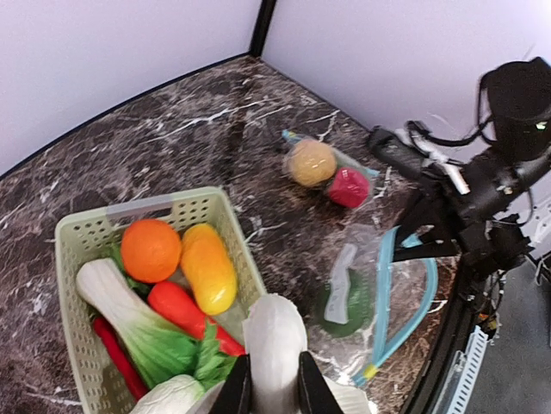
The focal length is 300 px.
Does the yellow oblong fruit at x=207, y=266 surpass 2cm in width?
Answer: yes
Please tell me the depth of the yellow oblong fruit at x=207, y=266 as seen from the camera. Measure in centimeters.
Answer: 32.6cm from the camera.
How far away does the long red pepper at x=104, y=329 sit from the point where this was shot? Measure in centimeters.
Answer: Estimated at 27.3cm.
